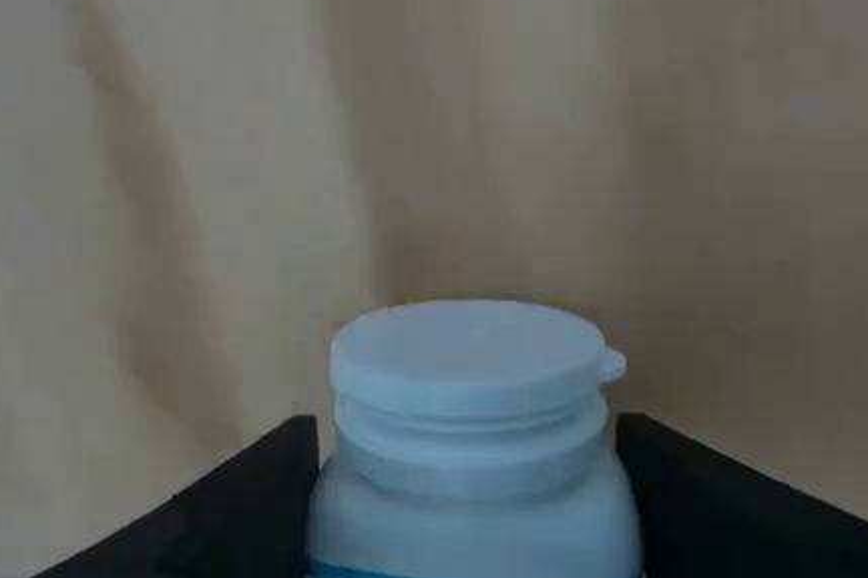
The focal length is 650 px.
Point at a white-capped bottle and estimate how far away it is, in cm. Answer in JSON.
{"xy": [467, 494], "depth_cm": 8.0}
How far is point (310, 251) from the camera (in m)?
0.117
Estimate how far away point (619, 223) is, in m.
0.104
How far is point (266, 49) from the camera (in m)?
0.111
